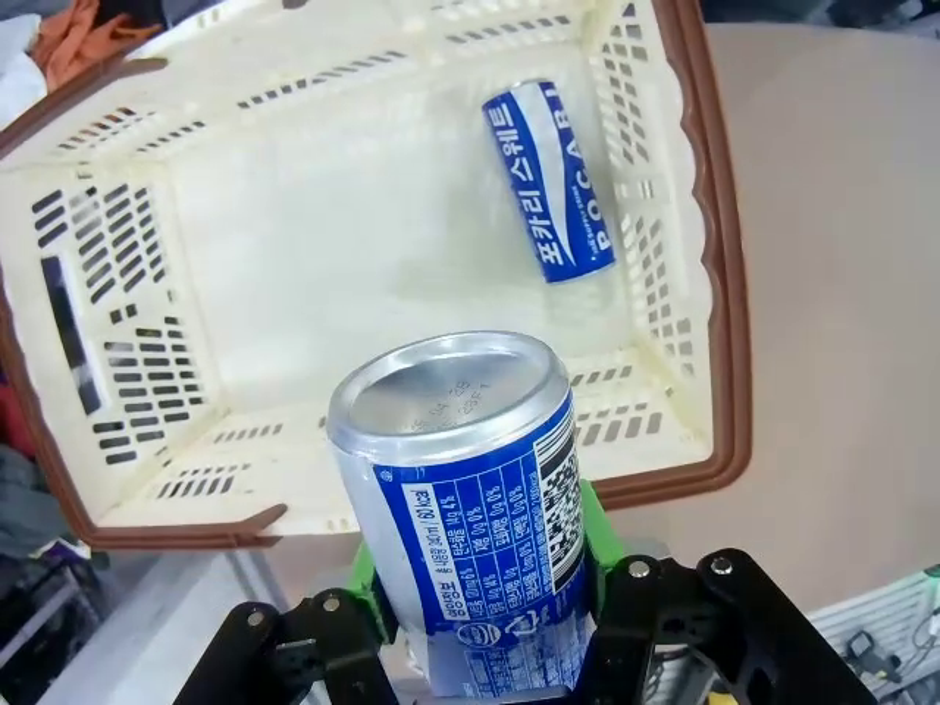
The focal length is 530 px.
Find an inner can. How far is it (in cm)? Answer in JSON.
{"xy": [551, 179], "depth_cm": 32.1}
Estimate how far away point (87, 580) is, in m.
1.666
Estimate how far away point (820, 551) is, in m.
0.447
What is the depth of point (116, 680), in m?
1.038
